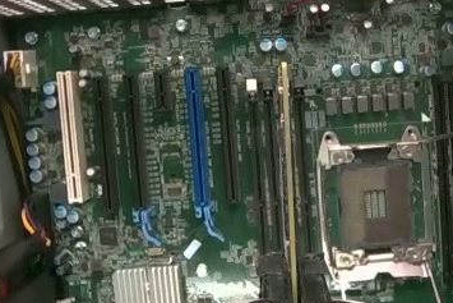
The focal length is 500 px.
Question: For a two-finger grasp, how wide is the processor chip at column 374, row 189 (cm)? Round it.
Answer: 5 cm

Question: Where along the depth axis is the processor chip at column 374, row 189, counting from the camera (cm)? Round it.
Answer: 34 cm

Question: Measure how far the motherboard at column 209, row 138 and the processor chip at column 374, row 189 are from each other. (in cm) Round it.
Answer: 12 cm

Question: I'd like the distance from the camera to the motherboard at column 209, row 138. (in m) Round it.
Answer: 0.34 m

